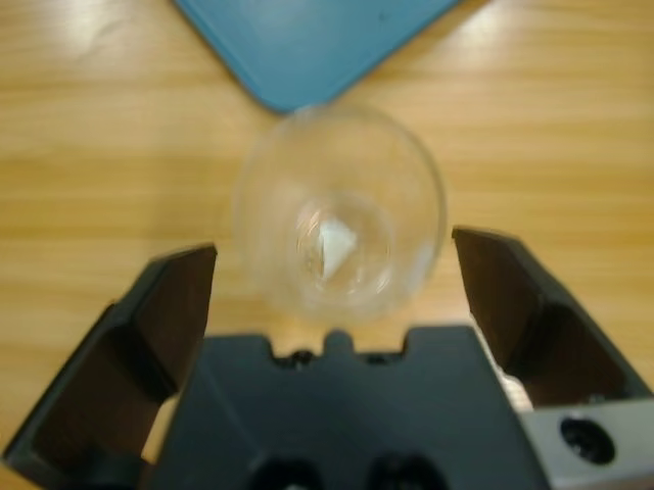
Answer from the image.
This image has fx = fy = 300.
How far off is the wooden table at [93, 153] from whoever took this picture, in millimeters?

197 millimeters.

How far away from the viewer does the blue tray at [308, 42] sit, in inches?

7.7 inches.

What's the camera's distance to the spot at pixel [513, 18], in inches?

7.6 inches.

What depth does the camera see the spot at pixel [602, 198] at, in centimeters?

18.1 centimeters.

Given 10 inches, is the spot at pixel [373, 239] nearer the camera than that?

Yes.

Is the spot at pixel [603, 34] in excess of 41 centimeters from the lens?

No.

